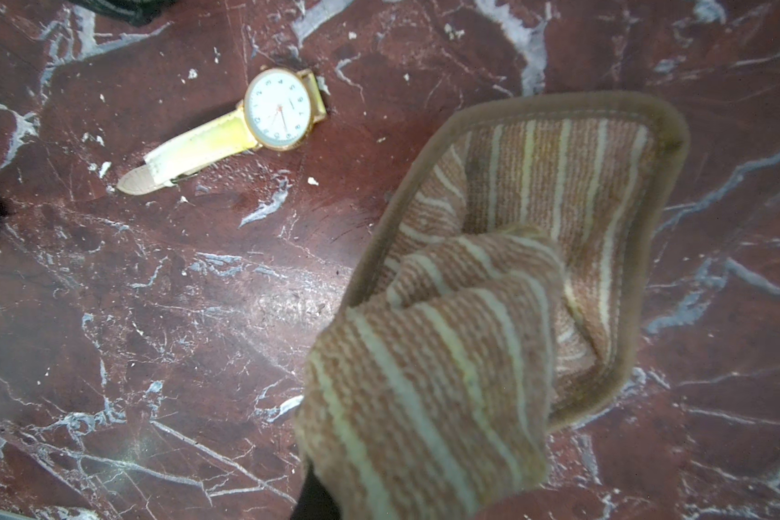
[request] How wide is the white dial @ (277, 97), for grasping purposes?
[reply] 0.029 meters
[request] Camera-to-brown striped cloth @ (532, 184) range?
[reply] 0.137 meters
